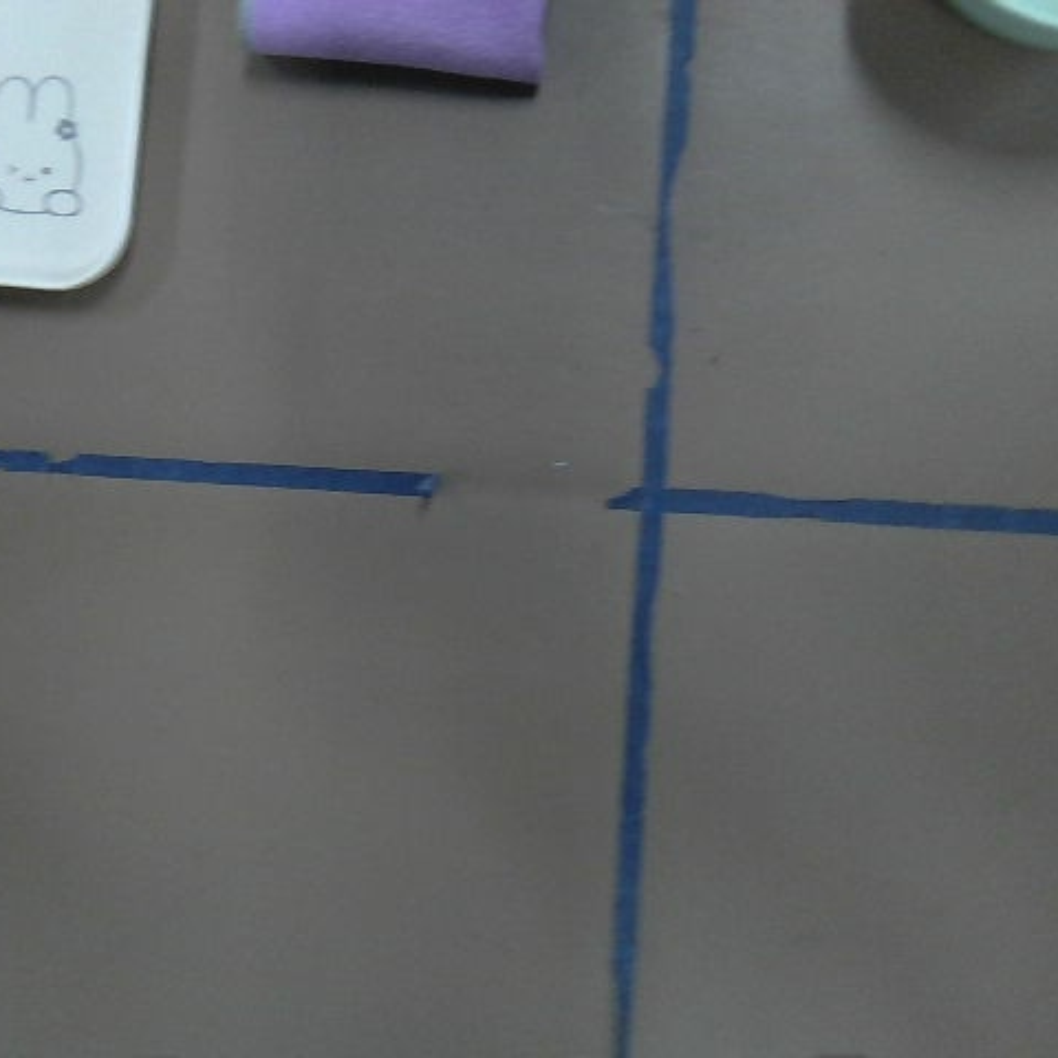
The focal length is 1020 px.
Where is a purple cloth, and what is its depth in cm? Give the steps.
Position in the image: (481, 38)
Endpoints: (250, 41), (541, 41)
Size in pixels = 541 - 250 = 291 px
Actual size ≈ 12.2 cm
Distance from the camera = focal length · actual size / size in pixels = 1020 · 12.2 / 291 = 42.8 cm
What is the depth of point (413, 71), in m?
0.434
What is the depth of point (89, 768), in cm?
46.7
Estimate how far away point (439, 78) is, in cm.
43.1
